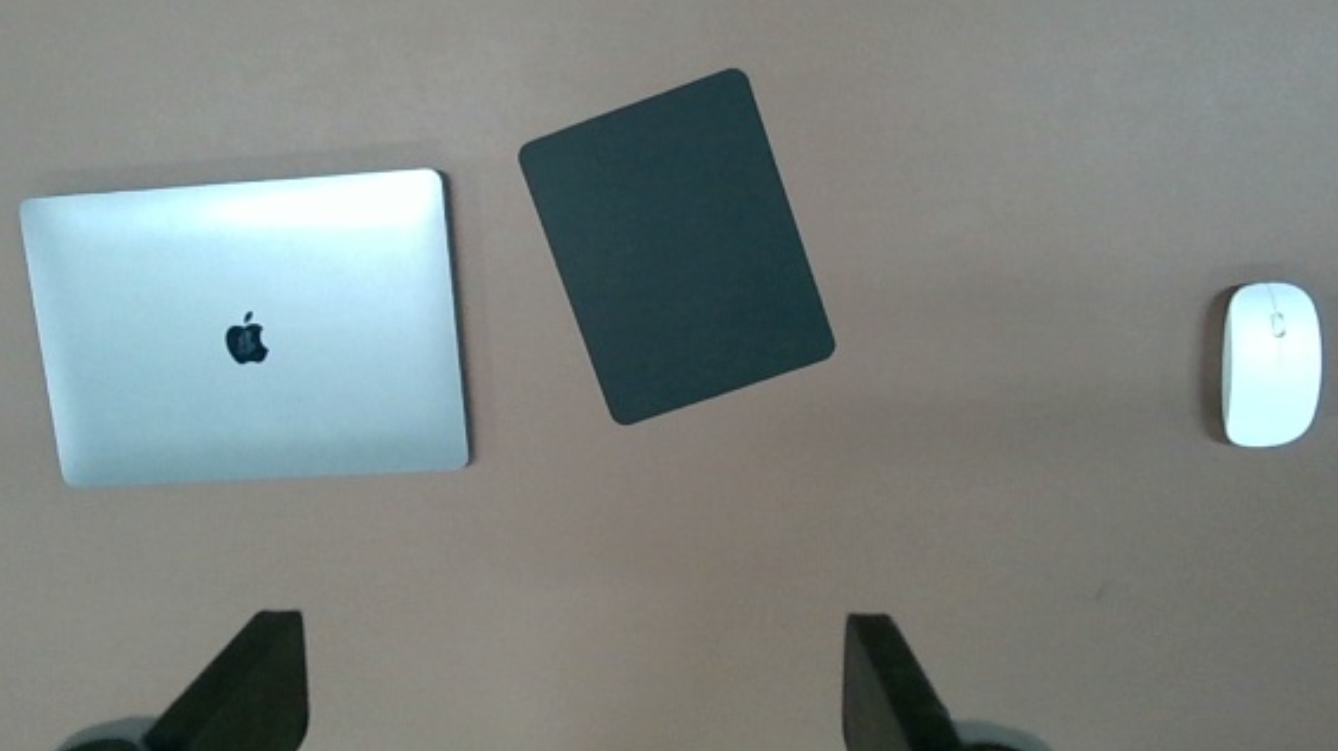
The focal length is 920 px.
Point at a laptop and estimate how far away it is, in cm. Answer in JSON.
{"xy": [237, 329], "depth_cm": 64.4}
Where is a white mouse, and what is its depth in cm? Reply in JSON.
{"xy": [1272, 338], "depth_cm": 59.8}
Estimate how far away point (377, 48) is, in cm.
62.1
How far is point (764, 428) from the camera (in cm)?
64.6
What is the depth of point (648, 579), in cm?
66.7
